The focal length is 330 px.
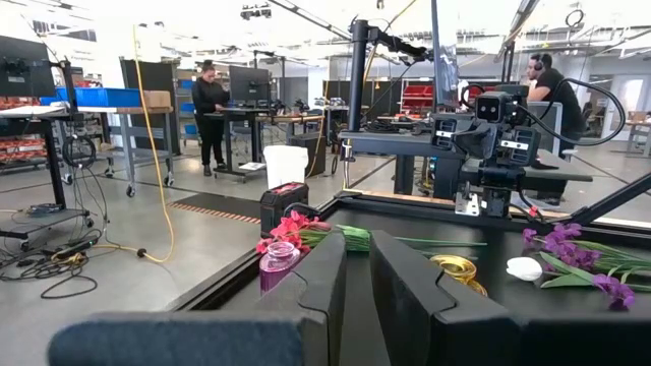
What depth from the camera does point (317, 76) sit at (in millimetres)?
5445

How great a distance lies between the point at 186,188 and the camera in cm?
395.6

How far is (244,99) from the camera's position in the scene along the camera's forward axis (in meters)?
3.943

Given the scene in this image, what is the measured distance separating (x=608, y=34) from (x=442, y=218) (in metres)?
5.989

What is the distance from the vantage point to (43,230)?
104.57 inches

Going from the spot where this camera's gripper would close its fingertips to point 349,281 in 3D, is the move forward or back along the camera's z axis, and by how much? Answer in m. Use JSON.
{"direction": "forward", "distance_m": 0.378}

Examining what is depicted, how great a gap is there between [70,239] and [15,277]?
52.5 cm

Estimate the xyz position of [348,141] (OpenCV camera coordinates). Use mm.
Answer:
(72, -162, 1203)

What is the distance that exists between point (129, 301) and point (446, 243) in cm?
187.0

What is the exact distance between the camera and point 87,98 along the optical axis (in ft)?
10.775

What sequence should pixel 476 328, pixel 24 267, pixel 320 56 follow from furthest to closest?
pixel 320 56 → pixel 24 267 → pixel 476 328

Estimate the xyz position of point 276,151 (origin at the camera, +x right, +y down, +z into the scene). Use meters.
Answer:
(-0.511, -0.334, 3.223)

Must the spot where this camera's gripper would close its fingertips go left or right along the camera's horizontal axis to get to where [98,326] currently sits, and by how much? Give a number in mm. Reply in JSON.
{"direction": "left", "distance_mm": 35}

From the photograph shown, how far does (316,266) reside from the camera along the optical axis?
76 mm

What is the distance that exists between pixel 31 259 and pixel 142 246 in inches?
26.96

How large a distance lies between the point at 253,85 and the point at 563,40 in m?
4.634

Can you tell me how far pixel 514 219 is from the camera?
0.697 meters

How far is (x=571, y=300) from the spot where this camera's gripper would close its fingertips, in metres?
0.489

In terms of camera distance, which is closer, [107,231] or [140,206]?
[107,231]

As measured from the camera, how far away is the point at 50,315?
1690 millimetres

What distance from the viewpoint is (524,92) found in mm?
605

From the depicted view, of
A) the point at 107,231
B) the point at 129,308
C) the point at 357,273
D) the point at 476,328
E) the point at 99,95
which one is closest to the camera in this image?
the point at 476,328

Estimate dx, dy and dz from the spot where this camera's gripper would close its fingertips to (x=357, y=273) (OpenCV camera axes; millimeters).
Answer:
(35, 117, 400)

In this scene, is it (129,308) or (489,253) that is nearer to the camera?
(489,253)

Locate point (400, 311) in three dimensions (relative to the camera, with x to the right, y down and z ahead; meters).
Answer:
(0.017, 0.029, 0.076)

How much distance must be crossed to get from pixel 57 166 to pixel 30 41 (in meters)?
0.989
